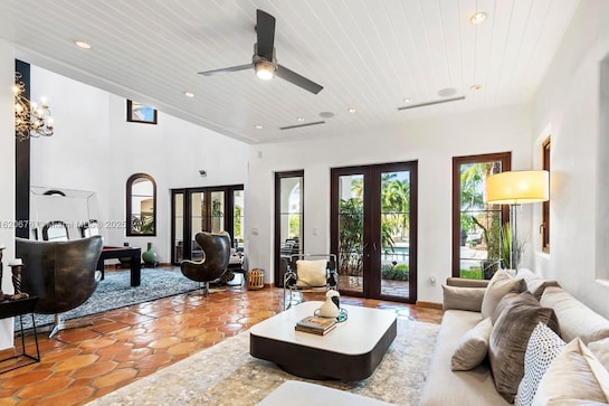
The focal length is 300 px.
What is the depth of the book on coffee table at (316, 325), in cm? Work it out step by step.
Endpoints: (296, 322), (333, 328)
Physical size ≈ 32.4 cm
Size in the image = sqrt((333 - 296)^2 + (328 - 322)^2) = 37 px
Distance from the camera = focal length * physical size / size in the image = 300 * 32.4 / 37 = 262.7 cm
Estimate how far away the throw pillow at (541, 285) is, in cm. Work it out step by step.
Endpoints: (518, 270), (560, 287)
Physical size ≈ 34.6 cm
Size in the image = sqrt((560 - 518)^2 + (287 - 270)^2) = 45 px
Distance from the camera = focal length * physical size / size in the image = 300 * 34.6 / 45 = 230.7 cm
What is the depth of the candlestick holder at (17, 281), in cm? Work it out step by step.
Endpoints: (17, 259), (19, 299)
Physical size ≈ 36.8 cm
Size in the image = sqrt((19 - 17)^2 + (299 - 259)^2) = 40 px
Distance from the camera = focal length * physical size / size in the image = 300 * 36.8 / 40 = 276.0 cm
